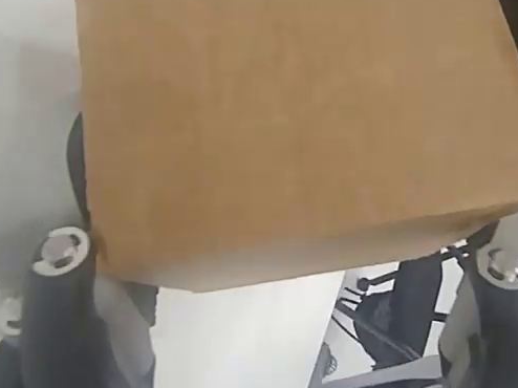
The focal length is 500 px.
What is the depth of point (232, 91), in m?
0.089
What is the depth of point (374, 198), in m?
0.083
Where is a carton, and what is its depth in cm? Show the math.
Pixel: (292, 52)
Opposite edges: (81, 91), (513, 43)
Size in pixels = sqrt((513 - 81)^2 + (91 - 43)^2) = 435 px
Physical size: about 7.9 cm
Depth = focal length * physical size / size in pixels = 500 * 7.9 / 435 = 9.1 cm
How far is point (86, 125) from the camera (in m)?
0.088
